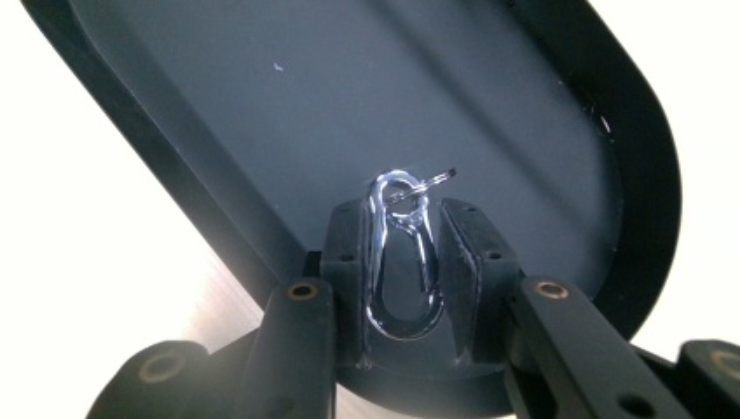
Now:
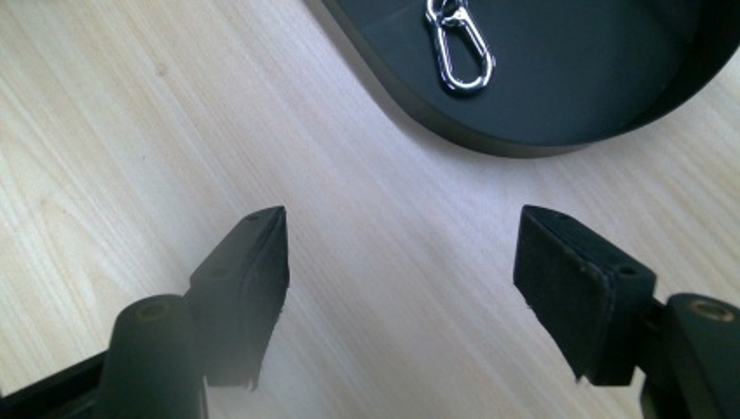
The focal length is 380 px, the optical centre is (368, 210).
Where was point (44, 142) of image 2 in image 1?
out of view
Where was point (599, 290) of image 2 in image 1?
on the gripper
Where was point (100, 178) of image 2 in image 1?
out of view
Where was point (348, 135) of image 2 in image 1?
hidden
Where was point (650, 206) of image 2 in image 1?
out of view
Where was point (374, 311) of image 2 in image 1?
out of view
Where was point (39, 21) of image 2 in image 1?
out of view
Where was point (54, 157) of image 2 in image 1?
out of view
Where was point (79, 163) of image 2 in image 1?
out of view
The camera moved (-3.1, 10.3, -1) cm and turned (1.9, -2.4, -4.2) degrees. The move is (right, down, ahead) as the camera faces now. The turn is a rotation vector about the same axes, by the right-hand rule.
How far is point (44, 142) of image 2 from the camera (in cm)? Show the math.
Match in image 1: out of view, so can't triangulate
Depth ≈ 17.6 cm
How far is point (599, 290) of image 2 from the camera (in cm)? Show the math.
Match in image 1: it moves with the camera, so can't triangulate
Depth ≈ 6.9 cm
